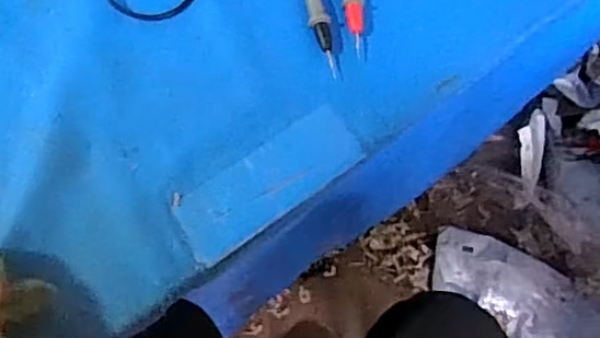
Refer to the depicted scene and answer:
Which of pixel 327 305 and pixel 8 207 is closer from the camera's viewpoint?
pixel 8 207

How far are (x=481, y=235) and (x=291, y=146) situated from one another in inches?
27.18

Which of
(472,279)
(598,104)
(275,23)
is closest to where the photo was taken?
(275,23)

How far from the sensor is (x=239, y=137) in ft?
1.251

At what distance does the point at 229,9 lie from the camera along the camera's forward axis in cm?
41.6

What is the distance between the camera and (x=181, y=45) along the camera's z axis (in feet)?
1.319

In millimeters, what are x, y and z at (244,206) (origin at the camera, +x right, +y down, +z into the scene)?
(-33, 20, 367)

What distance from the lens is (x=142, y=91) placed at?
38.7cm

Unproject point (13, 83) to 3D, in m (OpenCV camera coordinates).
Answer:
(-0.181, -0.054, 0.385)

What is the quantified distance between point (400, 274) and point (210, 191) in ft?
2.240

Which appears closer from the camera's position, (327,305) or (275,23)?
(275,23)

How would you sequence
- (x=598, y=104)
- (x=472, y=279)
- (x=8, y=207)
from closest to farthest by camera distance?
(x=8, y=207) < (x=598, y=104) < (x=472, y=279)

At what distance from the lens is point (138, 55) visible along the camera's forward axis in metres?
0.396

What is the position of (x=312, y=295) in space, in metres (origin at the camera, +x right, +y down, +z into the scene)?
(0.015, 0.186, 0.984)

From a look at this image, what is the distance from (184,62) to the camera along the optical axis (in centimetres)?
39.8

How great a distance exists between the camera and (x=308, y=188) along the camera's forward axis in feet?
1.225

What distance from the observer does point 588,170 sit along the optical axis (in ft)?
3.164

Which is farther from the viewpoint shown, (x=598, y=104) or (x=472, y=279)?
(x=472, y=279)

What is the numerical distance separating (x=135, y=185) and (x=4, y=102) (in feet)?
0.335

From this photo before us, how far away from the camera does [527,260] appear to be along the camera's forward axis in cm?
99.8

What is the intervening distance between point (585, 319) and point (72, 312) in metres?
0.842

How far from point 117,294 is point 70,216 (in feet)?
0.175
